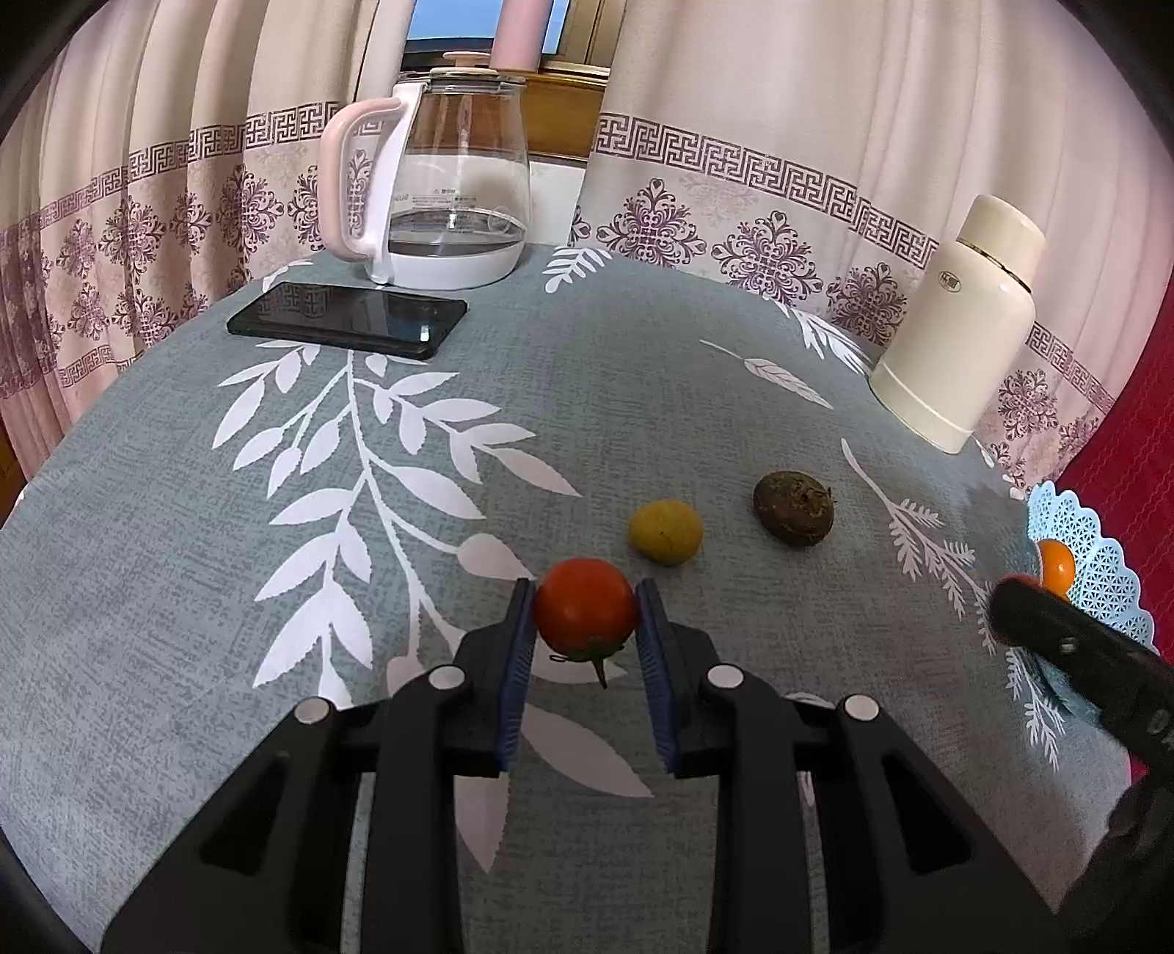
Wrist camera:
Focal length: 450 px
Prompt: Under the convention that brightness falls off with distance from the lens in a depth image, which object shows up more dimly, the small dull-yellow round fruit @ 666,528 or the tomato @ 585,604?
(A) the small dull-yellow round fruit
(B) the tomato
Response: (A) the small dull-yellow round fruit

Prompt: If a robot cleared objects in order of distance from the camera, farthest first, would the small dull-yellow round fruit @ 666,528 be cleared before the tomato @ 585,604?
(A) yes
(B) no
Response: (A) yes

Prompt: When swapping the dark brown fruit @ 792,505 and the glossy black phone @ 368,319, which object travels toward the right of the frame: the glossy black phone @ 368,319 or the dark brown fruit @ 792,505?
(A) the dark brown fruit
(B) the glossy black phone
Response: (B) the glossy black phone

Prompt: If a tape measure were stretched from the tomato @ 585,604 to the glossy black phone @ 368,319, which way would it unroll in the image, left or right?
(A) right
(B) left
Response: (B) left

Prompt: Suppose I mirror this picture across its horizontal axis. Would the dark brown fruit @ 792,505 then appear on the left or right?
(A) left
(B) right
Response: (B) right

